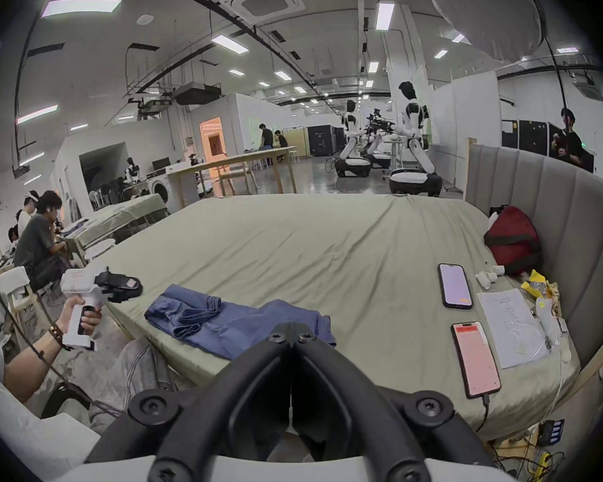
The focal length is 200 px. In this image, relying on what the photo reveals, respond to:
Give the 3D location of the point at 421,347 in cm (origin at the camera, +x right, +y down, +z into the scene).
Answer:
(22.6, 19.8, 29.8)

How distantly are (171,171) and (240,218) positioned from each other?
2245 mm

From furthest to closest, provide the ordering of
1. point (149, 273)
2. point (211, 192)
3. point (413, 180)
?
point (211, 192) > point (413, 180) > point (149, 273)

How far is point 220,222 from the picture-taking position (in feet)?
3.213

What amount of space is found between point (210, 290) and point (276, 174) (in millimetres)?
1878

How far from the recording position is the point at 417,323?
13.64 inches

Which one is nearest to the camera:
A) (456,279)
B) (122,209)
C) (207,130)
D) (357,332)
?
(357,332)

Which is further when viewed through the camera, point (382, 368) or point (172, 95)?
point (172, 95)

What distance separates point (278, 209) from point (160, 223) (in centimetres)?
86.3

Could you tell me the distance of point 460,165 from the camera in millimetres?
2289

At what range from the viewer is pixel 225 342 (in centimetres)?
32.6

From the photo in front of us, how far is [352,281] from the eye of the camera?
1.603 ft

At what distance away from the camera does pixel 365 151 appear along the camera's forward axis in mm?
4488

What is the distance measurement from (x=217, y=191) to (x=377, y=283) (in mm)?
4499

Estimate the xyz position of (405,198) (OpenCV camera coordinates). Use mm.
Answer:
(595, -242, 1038)

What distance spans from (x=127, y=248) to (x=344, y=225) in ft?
3.754

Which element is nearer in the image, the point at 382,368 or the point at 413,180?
the point at 382,368

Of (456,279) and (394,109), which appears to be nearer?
(456,279)

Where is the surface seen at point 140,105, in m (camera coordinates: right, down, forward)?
(-5.683, -4.881, 4.423)

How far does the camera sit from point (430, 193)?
2141 millimetres

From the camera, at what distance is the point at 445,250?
54.5 centimetres

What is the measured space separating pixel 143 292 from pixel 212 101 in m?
8.280

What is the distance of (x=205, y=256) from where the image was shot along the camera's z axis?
67.3 centimetres
